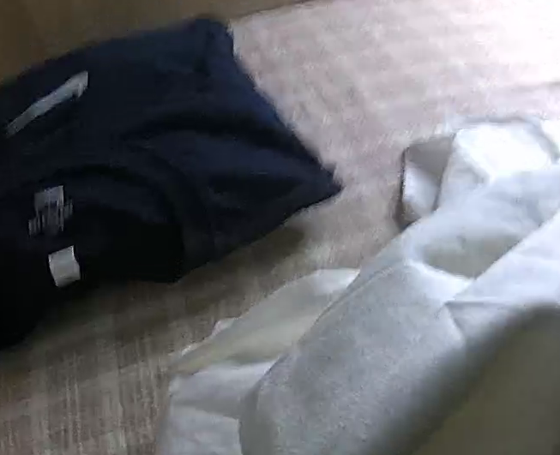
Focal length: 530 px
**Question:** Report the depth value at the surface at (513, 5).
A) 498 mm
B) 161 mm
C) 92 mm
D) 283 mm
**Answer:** A

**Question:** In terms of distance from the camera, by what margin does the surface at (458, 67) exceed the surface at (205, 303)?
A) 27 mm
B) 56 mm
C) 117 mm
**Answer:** C

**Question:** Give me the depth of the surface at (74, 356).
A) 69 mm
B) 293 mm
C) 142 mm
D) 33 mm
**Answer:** B

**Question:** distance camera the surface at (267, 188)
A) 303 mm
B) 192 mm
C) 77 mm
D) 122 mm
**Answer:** A

